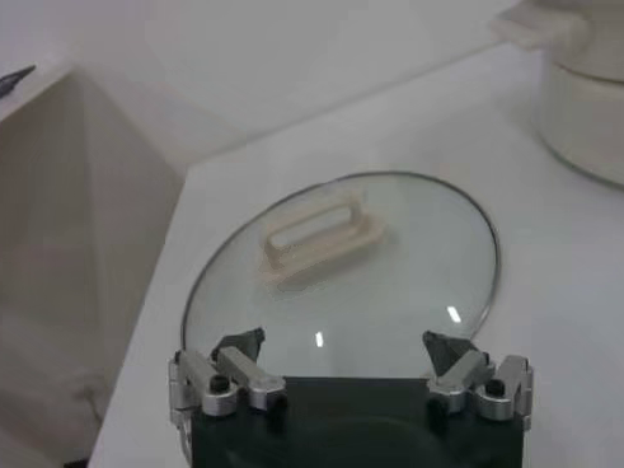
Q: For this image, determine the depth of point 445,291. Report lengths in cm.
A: 30.7
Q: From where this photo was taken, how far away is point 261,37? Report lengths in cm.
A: 59.0
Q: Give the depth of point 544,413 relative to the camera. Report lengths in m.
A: 0.225
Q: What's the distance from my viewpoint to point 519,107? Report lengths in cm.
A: 45.9
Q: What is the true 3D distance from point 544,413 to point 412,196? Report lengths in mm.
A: 227
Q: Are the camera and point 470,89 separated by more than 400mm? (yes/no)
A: yes
